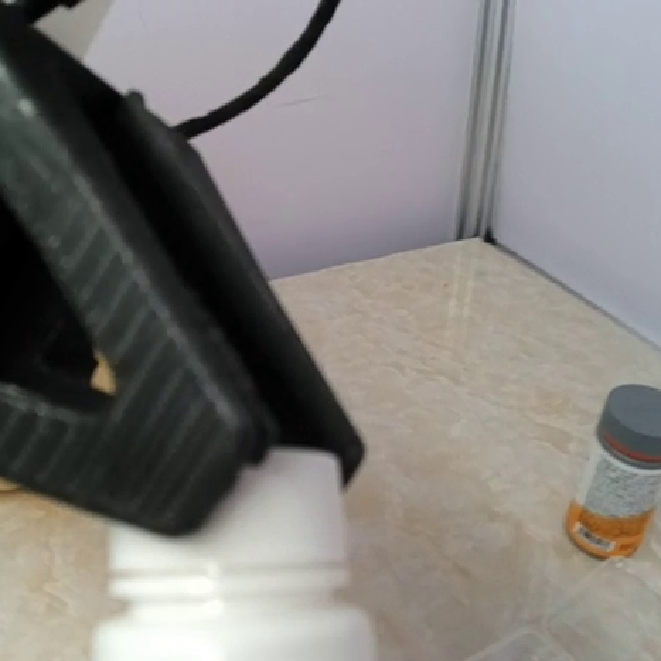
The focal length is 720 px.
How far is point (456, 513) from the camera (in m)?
0.474
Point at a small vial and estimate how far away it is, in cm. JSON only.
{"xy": [232, 616], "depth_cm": 6.8}
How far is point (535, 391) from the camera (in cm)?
58.9
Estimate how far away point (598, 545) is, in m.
0.424
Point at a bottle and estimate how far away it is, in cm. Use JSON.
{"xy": [619, 479], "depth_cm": 39.5}
